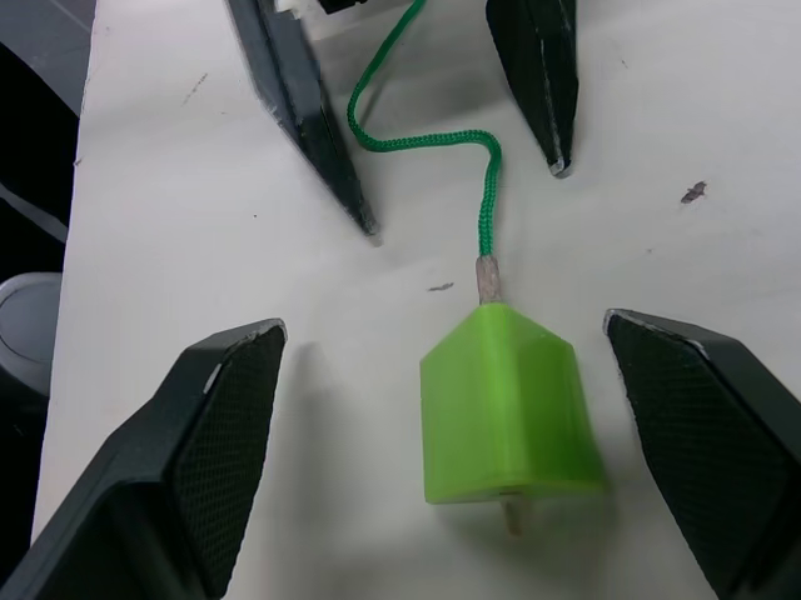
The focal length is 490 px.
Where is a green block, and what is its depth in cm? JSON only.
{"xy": [507, 430], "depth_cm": 7.2}
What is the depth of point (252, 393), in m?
0.082
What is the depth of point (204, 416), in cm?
6.4
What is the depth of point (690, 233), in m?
0.104
